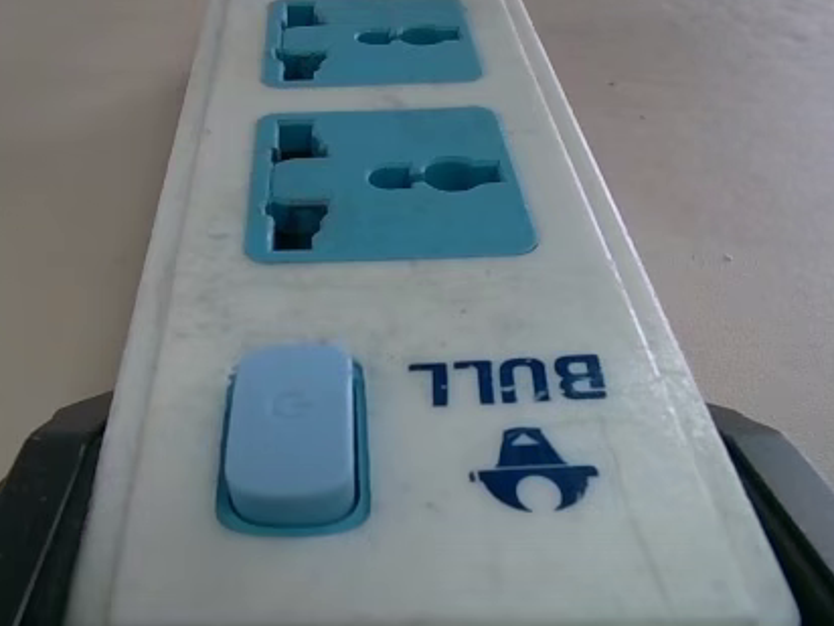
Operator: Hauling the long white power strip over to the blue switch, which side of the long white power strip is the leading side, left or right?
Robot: left
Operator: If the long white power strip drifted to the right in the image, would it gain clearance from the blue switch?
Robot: yes
